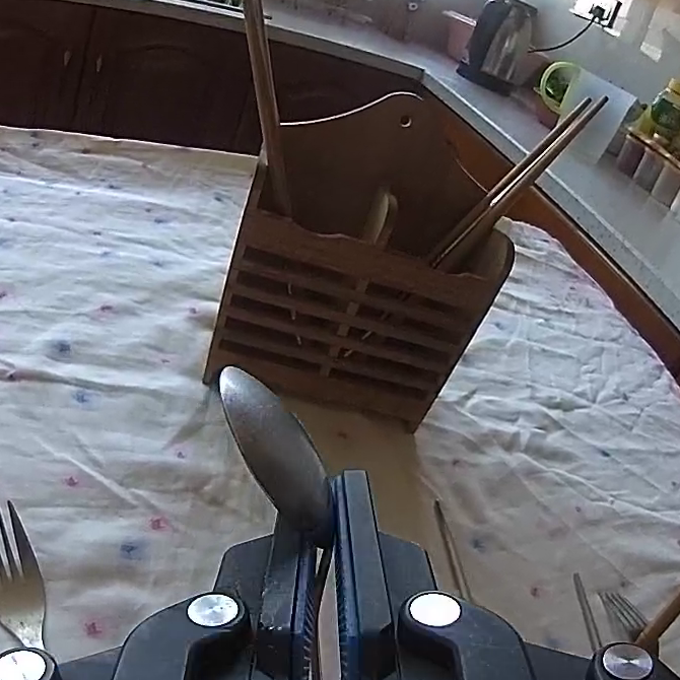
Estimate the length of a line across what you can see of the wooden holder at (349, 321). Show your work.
True size ≈ 14.3 cm
Edge pixels: (237, 240), (494, 301)
Size in pixels = sqrt((494 - 237)^2 + (301 - 240)^2) = 264 px
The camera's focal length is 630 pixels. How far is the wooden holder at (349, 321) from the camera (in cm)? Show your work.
Depth = focal length * true size / size in pixels = 630 * 14.3 / 264 = 34.1 cm
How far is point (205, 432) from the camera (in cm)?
33.4
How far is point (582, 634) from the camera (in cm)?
29.5
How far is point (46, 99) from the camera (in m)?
1.142
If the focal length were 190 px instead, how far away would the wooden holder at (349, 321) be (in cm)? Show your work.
Depth = focal length * true size / size in pixels = 190 * 14.3 / 264 = 10.3 cm
